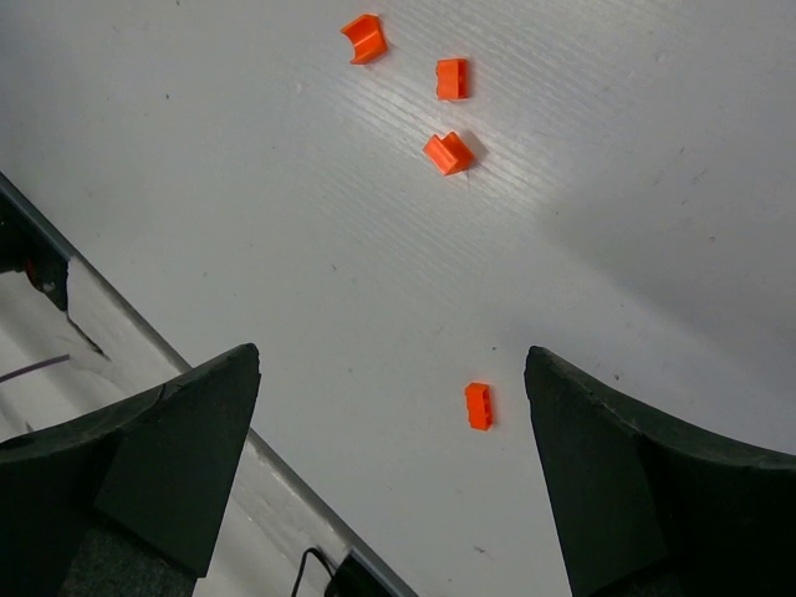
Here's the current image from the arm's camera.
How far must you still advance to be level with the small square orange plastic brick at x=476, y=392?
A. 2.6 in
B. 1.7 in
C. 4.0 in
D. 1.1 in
B.
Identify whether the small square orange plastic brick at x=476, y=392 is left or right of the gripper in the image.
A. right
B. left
A.
